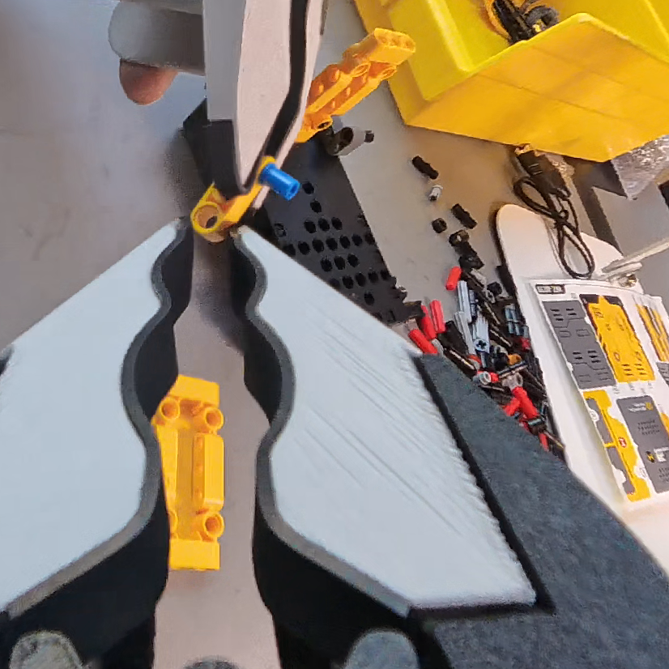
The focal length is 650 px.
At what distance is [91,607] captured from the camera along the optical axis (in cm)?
6.6

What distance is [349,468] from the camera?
8.1cm

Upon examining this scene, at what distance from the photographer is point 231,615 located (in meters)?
0.20

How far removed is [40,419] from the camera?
80 mm

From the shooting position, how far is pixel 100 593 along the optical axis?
6.6 cm

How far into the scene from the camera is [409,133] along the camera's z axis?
37.8 cm

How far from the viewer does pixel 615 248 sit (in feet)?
1.72

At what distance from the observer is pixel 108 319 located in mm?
98

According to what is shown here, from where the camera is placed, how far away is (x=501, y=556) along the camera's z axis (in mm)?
74
